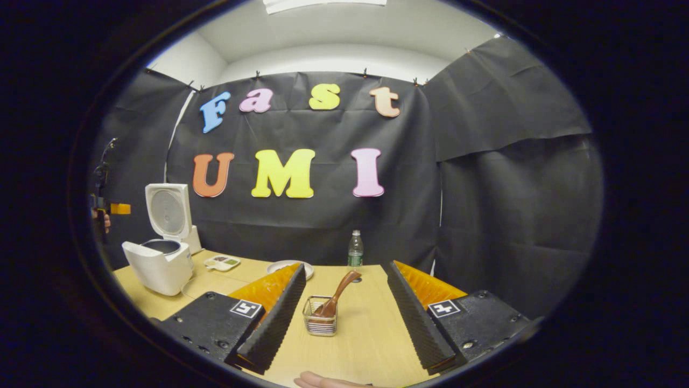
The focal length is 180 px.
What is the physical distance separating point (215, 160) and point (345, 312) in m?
1.111

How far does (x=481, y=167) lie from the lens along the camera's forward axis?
2.063 ft

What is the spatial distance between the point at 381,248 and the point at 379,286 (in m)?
0.359

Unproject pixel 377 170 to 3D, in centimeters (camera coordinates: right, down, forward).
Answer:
(17.9, -17.3, 94.1)

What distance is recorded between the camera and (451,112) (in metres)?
0.790

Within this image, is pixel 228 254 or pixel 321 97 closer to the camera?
pixel 228 254

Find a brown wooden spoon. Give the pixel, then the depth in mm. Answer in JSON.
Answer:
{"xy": [337, 296], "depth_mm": 339}

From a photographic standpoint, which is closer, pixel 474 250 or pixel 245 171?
pixel 474 250

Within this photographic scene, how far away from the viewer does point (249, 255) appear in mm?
843

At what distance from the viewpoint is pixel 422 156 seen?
0.968 meters

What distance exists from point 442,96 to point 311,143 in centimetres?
96.3

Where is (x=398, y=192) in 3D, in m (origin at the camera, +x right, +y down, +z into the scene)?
(0.301, -0.034, 0.948)

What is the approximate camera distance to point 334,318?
0.288m

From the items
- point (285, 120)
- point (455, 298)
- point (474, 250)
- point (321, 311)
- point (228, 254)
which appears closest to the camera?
point (455, 298)

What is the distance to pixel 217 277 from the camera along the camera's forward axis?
19.11 inches

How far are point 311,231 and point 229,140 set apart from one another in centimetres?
81.3

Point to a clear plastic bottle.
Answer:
(354,250)

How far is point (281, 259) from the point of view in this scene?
0.866 meters

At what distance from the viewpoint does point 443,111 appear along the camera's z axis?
869 millimetres
